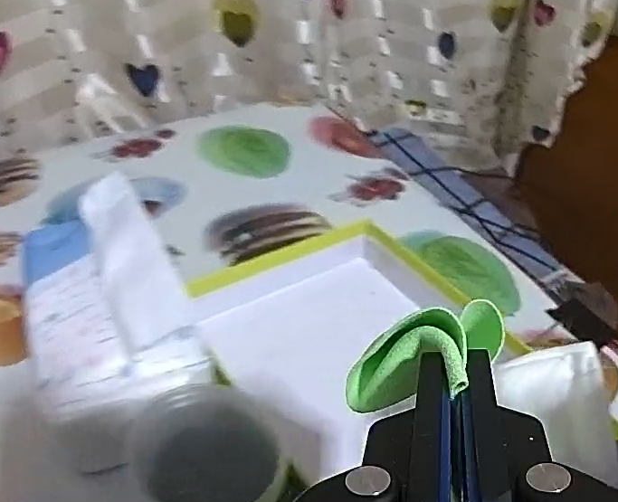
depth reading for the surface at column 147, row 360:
25.1 centimetres
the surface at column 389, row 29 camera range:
80.2 centimetres
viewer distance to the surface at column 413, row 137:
89.0 centimetres
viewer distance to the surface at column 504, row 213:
82.4 centimetres
